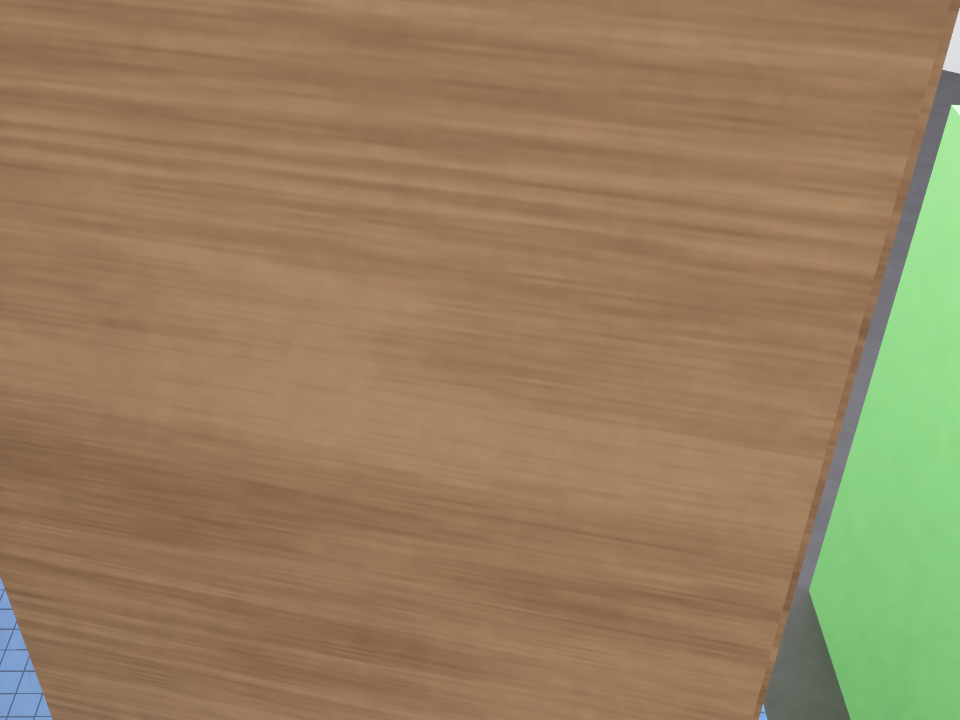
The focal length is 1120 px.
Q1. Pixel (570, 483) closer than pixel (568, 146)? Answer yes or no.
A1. No

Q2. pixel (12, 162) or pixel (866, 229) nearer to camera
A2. pixel (866, 229)

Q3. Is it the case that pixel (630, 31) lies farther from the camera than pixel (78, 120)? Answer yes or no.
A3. No

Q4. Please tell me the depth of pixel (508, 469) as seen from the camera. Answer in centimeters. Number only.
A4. 30.7

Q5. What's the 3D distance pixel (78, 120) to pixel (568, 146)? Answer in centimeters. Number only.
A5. 11.9

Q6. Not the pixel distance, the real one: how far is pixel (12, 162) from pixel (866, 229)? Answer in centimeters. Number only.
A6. 20.7

